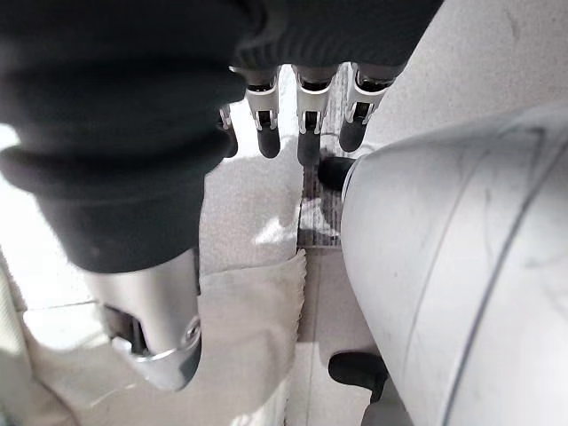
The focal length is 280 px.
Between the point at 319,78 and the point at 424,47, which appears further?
the point at 424,47

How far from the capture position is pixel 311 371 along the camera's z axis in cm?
68.4

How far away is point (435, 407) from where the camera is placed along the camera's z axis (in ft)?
0.350

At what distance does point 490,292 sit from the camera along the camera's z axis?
3.62 inches

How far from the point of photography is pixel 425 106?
549mm

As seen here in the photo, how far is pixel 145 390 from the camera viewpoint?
375 mm

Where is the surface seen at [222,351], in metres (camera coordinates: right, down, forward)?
(-0.072, 0.186, 0.412)

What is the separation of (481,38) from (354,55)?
0.641 meters

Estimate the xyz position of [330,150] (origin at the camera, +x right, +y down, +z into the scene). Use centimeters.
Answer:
(12.3, -15.6, 58.0)

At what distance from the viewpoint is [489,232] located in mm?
97

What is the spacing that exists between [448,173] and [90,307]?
1.208 ft

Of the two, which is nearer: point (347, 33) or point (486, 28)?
point (347, 33)

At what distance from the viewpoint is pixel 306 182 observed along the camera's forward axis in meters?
0.596

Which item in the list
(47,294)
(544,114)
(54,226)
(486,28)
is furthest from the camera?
(486,28)

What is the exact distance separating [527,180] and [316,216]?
51.6cm

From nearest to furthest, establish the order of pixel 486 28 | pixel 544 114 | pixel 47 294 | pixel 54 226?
pixel 54 226 < pixel 544 114 < pixel 47 294 < pixel 486 28

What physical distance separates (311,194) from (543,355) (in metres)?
0.536

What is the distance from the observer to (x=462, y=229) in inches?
4.13

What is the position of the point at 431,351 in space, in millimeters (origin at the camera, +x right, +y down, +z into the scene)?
(62, 49, 108)

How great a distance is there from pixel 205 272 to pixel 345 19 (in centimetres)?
34.5

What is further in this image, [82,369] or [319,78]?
[82,369]

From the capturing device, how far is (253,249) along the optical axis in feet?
1.304

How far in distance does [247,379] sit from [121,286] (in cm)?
43.8
